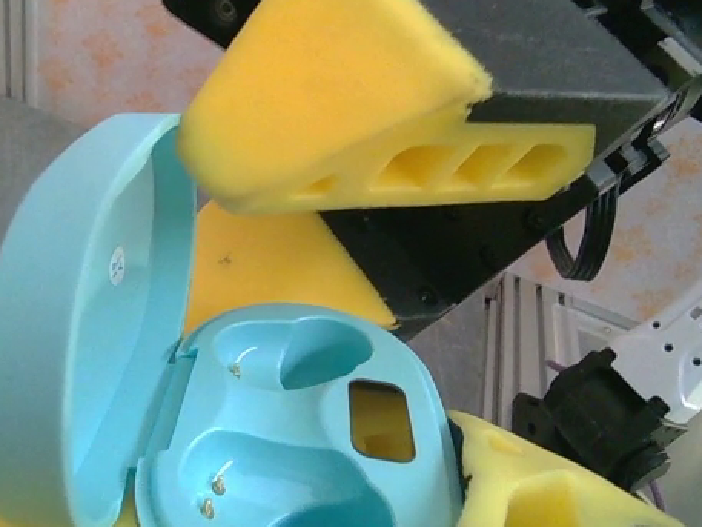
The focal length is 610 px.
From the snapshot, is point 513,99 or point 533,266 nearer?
point 513,99

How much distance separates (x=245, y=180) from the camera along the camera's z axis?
7.6 cm

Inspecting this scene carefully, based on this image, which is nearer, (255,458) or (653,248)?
(255,458)

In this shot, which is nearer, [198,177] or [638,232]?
[198,177]

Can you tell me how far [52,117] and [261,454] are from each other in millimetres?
825

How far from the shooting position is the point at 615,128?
0.093 m

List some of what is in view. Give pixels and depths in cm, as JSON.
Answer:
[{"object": "case", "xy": [295, 481], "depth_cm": 7.5}]

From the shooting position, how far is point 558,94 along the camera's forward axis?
0.258ft

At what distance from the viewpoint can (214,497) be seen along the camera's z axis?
0.071 metres

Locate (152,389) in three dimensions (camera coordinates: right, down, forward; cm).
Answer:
(-2.7, 1.7, 8.0)

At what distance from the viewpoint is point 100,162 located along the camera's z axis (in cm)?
6.1

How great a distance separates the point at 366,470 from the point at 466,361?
59.8 centimetres

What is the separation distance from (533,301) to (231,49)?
74.3cm

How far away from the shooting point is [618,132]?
0.095 metres

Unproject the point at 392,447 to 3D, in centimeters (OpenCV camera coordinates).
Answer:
(0.5, 2.3, 7.8)

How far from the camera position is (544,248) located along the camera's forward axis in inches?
30.76

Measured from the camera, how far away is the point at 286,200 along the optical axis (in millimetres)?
80

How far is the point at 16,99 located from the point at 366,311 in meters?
0.837
